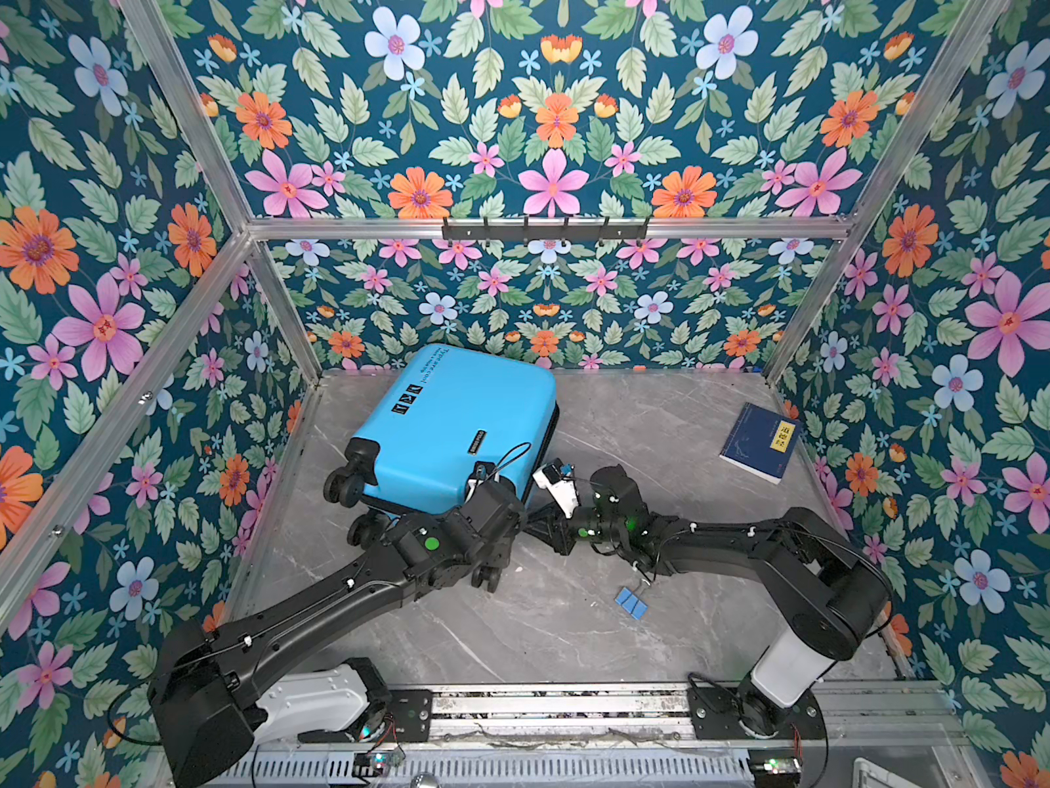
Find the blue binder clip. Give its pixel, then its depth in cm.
(625, 598), 85.4 cm
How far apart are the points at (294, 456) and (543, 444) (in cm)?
58.2
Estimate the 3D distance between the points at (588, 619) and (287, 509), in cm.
63.5
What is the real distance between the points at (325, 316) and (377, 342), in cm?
13.0
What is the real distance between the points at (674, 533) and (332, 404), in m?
0.86
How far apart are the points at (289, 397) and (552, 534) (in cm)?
76.2
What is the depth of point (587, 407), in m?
1.16
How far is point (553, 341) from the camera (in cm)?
119.6
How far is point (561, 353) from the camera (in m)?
1.22
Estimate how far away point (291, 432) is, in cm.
116.8
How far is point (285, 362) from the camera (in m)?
1.15
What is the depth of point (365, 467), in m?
0.83
